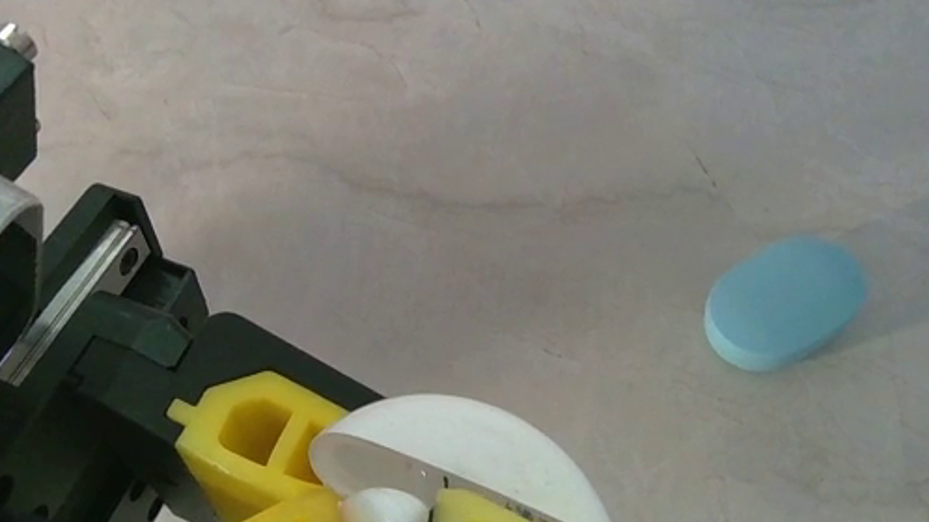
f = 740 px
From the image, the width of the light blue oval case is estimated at 4.1 cm.
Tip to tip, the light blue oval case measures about 6.1 cm.
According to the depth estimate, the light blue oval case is 27.7 cm from the camera.
